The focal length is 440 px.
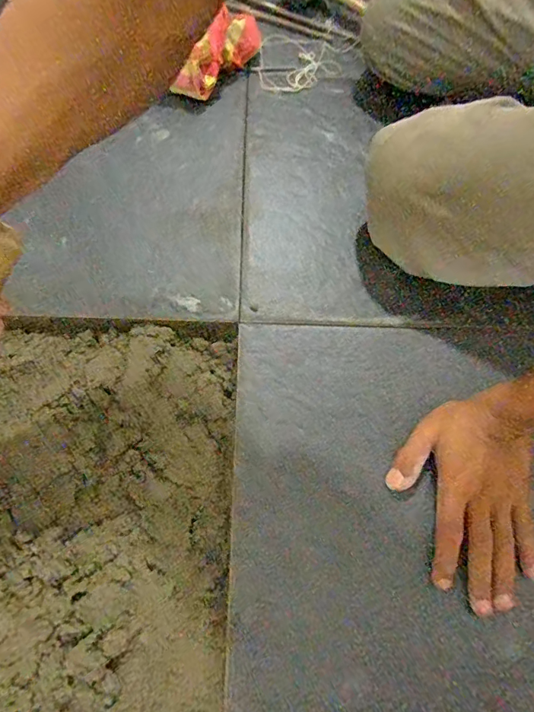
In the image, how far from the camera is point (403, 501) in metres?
0.426

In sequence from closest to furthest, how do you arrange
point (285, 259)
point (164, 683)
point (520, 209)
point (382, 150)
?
1. point (164, 683)
2. point (520, 209)
3. point (382, 150)
4. point (285, 259)

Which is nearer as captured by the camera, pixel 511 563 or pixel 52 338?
pixel 511 563

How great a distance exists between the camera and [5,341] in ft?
1.563

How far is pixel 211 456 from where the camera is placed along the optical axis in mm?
444

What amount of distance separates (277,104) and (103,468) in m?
0.529

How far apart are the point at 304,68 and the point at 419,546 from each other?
65.4 centimetres

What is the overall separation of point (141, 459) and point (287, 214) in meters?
0.332

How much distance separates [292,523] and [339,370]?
0.533 ft

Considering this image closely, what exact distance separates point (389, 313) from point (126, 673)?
0.426 meters

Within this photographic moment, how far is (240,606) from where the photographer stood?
0.395 m

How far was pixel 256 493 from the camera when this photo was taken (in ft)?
1.426

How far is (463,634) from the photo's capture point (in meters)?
0.385

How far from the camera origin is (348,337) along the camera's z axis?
1.608ft

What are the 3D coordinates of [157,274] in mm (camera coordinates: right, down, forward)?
(-124, -91, 501)

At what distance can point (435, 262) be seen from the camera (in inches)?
18.54

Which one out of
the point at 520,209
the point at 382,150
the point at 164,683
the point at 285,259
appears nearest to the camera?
the point at 164,683

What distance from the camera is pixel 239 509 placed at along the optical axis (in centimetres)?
42.8

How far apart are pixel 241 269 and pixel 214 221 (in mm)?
75

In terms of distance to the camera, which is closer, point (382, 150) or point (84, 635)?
point (84, 635)

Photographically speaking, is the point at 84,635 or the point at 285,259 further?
the point at 285,259

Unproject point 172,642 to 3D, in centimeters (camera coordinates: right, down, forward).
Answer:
(-8.1, 24.6, 38.1)

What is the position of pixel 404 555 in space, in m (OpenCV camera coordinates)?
(0.126, 0.183, 0.406)
